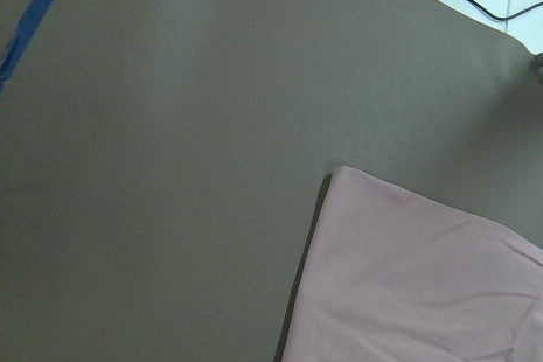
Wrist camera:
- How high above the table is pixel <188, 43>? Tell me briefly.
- It's 0.0 inches up.
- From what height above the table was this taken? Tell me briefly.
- It's 12.0 inches up.
